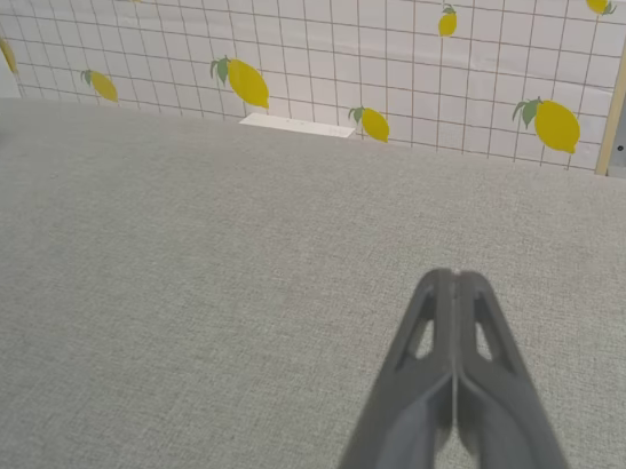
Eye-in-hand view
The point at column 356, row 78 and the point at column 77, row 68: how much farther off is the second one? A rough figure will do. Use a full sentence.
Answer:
The offset in depth of the point at column 77, row 68 relative to the point at column 356, row 78 is 249 millimetres.
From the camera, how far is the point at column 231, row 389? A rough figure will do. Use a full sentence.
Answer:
From the viewpoint of this photo, the point at column 231, row 389 is 292 millimetres away.
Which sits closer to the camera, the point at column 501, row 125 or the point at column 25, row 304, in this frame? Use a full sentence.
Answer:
Between the point at column 25, row 304 and the point at column 501, row 125, the nearer to the camera turns out to be the point at column 25, row 304.
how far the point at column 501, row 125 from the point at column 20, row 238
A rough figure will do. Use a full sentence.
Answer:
The vector from the point at column 501, row 125 to the point at column 20, row 238 has a length of 769 millimetres.
